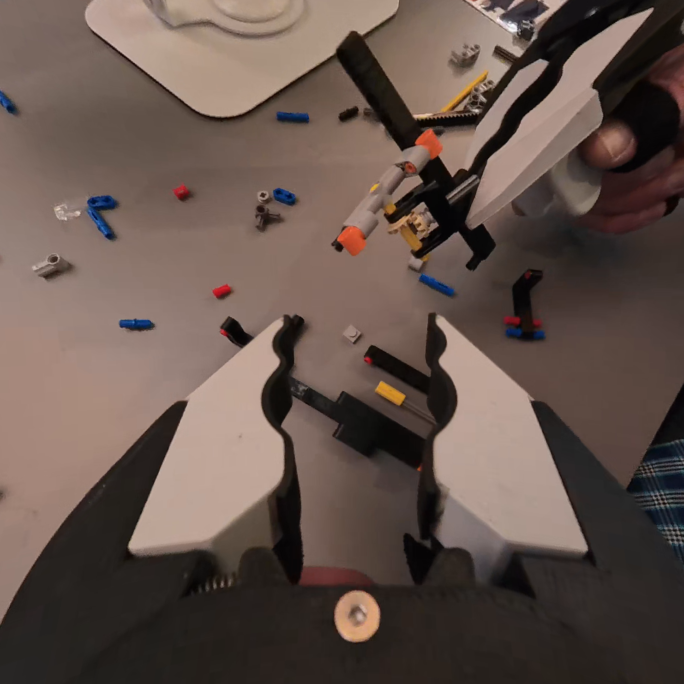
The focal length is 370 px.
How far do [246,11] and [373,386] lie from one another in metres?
0.322

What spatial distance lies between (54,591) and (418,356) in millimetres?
193

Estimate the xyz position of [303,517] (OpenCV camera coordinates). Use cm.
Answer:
(-1.9, 9.1, 18.9)

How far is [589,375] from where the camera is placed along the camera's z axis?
0.224m

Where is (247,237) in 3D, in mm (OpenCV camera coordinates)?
(-61, -68, 251)

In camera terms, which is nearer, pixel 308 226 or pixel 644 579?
pixel 644 579

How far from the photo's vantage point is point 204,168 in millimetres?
270

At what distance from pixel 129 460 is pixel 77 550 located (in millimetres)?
19

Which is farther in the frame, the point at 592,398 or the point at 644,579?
the point at 592,398

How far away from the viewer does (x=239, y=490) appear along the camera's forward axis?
7.0 cm

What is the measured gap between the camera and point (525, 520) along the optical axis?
0.203 ft

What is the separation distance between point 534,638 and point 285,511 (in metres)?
0.045

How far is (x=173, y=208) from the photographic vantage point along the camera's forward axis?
256 mm

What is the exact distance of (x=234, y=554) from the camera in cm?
6.4

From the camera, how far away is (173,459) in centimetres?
7.7

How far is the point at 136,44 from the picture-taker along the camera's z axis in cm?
30.6

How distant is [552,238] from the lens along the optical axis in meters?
0.262

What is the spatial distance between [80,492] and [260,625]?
19.0 centimetres

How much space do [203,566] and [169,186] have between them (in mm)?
263

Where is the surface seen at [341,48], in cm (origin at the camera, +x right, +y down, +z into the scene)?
(0.0, -9.8, 13.0)
